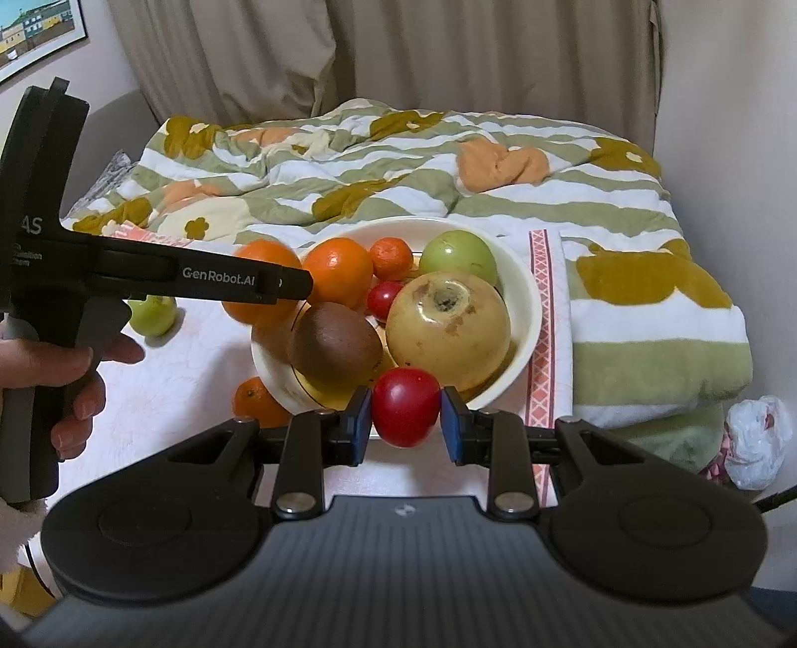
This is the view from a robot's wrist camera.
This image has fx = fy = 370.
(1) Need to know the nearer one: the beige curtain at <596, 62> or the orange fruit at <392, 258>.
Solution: the orange fruit
